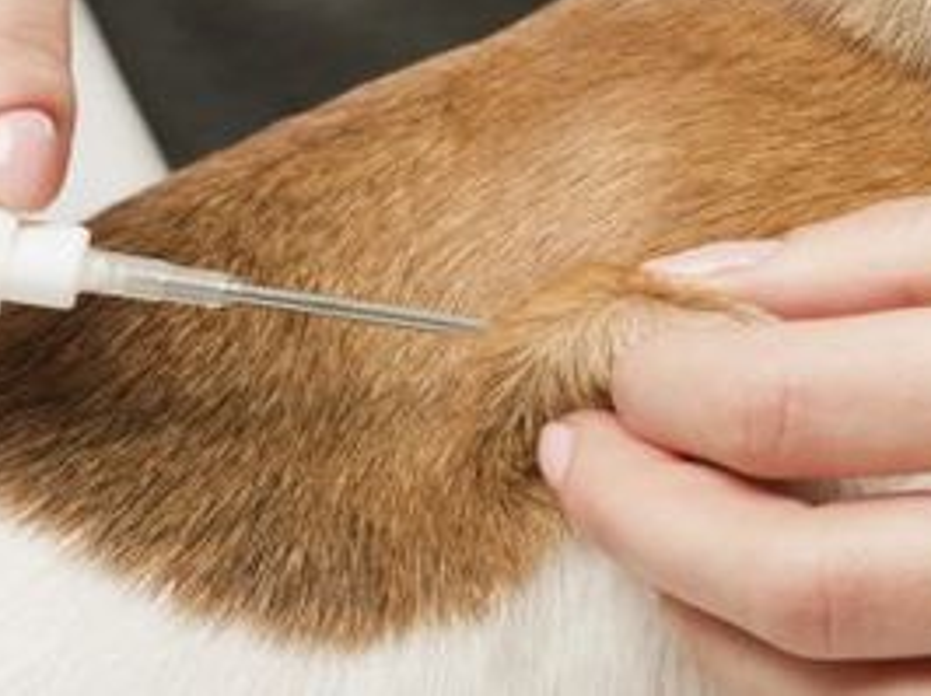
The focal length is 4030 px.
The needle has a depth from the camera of 48.1 cm.
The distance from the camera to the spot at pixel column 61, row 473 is 48.8 cm.
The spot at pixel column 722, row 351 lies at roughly 45.2 cm from the camera.
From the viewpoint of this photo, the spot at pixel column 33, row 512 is 48.4 cm away.
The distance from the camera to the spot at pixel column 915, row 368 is 43.8 cm.
